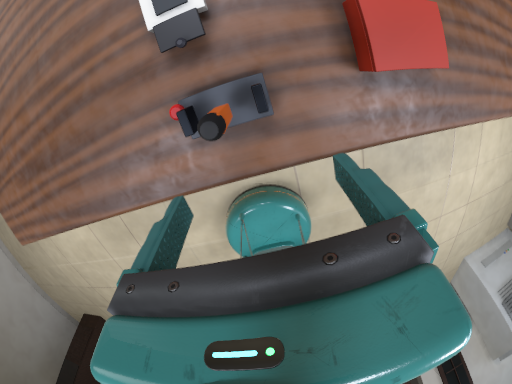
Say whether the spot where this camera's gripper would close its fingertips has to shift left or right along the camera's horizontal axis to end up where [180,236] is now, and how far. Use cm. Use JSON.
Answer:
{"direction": "left", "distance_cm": 5.2}

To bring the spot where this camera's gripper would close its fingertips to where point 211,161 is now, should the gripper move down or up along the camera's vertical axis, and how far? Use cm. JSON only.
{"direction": "up", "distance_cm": 5.3}

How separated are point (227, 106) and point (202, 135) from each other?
0.09m

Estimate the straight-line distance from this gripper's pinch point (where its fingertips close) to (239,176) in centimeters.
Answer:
25.9

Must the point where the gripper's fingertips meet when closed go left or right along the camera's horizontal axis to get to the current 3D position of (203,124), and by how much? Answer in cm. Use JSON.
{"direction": "left", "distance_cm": 5.1}

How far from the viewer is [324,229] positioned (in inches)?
59.83

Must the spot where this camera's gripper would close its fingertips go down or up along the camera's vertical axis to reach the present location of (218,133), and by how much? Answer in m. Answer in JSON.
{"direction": "up", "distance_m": 0.052}

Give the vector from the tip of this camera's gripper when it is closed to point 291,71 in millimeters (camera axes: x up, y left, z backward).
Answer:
(194, -56, -159)

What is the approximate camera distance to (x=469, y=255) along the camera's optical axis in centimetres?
191.3

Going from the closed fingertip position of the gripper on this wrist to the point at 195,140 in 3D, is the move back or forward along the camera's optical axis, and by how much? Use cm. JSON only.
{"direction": "forward", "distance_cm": 21.7}

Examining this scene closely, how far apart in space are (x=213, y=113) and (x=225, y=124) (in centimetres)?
1.7

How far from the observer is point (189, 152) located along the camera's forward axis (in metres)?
0.38

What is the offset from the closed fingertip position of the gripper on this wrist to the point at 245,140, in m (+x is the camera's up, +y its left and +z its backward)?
(0.087, 0.020, -0.220)

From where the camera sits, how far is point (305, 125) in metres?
0.36

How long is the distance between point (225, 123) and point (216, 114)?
1.4 cm

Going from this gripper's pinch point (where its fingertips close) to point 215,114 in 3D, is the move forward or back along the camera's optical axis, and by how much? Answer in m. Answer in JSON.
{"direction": "forward", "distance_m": 0.048}

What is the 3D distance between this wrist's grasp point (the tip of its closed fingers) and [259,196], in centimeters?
104.7

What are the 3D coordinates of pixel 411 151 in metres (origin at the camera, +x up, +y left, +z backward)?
(0.281, -1.080, -1.206)

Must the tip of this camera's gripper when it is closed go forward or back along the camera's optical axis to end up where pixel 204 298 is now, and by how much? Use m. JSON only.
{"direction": "back", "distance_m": 0.096}

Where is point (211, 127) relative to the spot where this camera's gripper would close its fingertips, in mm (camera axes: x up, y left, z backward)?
(57, 44, -41)
